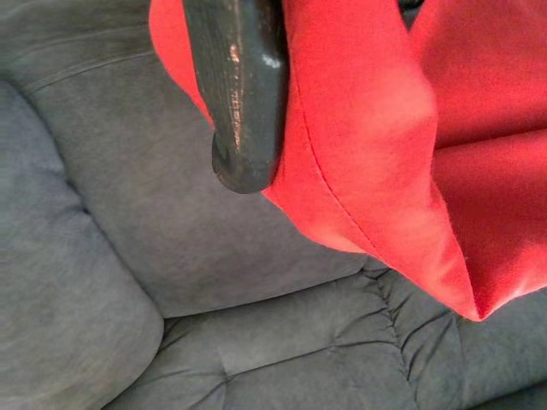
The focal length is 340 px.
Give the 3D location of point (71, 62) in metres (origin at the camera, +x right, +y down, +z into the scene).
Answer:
(-0.204, -0.139, 0.335)

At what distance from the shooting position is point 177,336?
2.197 feet

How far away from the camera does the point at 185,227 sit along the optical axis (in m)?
0.463

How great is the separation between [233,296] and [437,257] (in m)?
0.624

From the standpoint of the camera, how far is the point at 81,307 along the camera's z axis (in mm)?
428

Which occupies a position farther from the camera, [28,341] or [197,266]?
[197,266]

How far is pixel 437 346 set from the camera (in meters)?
0.753

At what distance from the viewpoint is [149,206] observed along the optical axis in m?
0.424

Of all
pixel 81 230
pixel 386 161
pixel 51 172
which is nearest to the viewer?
pixel 386 161

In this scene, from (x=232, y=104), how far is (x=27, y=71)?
1.204 feet

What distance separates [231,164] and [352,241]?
0.032 m

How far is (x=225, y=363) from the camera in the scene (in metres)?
0.668

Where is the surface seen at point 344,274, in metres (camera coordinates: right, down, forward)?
(0.154, 0.162, 0.762)

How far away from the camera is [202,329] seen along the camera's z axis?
0.680 m

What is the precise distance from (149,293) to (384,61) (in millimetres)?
597

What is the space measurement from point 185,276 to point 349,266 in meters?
0.352

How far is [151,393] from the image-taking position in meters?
0.621

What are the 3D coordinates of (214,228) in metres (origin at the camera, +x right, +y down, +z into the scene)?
(-0.087, 0.037, 0.478)

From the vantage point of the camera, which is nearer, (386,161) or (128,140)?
(386,161)

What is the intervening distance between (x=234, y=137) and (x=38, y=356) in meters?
0.501

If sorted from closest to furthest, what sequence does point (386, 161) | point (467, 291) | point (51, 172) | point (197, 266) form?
point (386, 161) < point (467, 291) < point (51, 172) < point (197, 266)

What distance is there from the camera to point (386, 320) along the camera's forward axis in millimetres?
770
